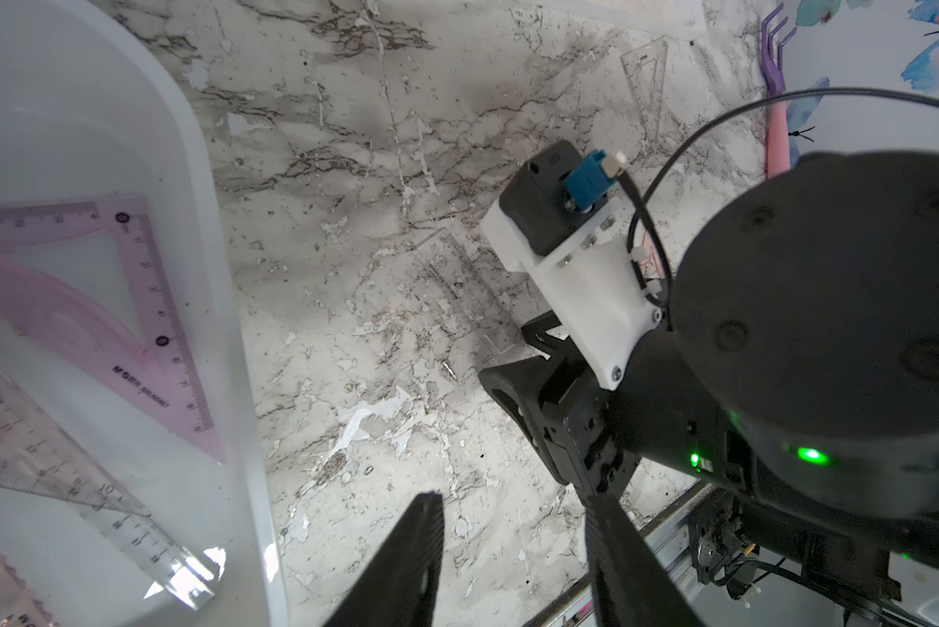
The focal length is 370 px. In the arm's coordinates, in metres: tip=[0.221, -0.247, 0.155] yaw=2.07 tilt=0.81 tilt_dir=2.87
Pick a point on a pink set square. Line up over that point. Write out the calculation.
Pink set square: pixel (153, 329)
Going straight down, the gripper lands at: (362, 411)
Offset right in the image ≈ -0.089 m
Offset up in the image ≈ 0.043 m
Image right, in the arm's axes = (cos(yaw), sin(yaw)) = (cos(2.07), sin(2.07)) = (-0.479, 0.878)
Image up, in the arm's axes = (-sin(yaw), cos(yaw)) = (-0.878, -0.479)
Move = offset right * image right + offset up * image up = -0.089 * (-0.479, 0.878) + 0.043 * (-0.878, -0.479) = (0.005, -0.099) m
New position = tip + move = (0.221, -0.247) + (0.005, -0.099) = (0.226, -0.346) m
Distance to move = sqrt(0.005^2 + (-0.099)^2) = 0.099 m
Lined up before the move (within 0.02 m)? 0.099 >= 0.02, so no
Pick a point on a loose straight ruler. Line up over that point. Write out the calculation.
Loose straight ruler: pixel (466, 282)
Going straight down, the gripper lands at: (362, 411)
Offset right in the image ≈ 0.063 m
Offset up in the image ≈ 0.072 m
Image right, in the arm's axes = (cos(yaw), sin(yaw)) = (cos(2.07), sin(2.07)) = (-0.479, 0.878)
Image up, in the arm's axes = (-sin(yaw), cos(yaw)) = (-0.878, -0.479)
Move = offset right * image right + offset up * image up = 0.063 * (-0.479, 0.878) + 0.072 * (-0.878, -0.479) = (-0.093, 0.021) m
New position = tip + move = (0.221, -0.247) + (-0.093, 0.021) = (0.128, -0.226) m
Distance to move = sqrt((-0.093)^2 + 0.021^2) = 0.095 m
Lined up before the move (within 0.02 m)? 0.095 >= 0.02, so no
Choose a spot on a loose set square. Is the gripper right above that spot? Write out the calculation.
Loose set square: pixel (648, 86)
Going straight down, the gripper lands at: (362, 411)
Offset right in the image ≈ 0.258 m
Offset up in the image ≈ 0.264 m
Image right, in the arm's axes = (cos(yaw), sin(yaw)) = (cos(2.07), sin(2.07)) = (-0.479, 0.878)
Image up, in the arm's axes = (-sin(yaw), cos(yaw)) = (-0.878, -0.479)
Move = offset right * image right + offset up * image up = 0.258 * (-0.479, 0.878) + 0.264 * (-0.878, -0.479) = (-0.355, 0.100) m
New position = tip + move = (0.221, -0.247) + (-0.355, 0.100) = (-0.134, -0.147) m
Distance to move = sqrt((-0.355)^2 + 0.100^2) = 0.369 m
Lined up (within 0.02 m)? 0.369 >= 0.02, so no
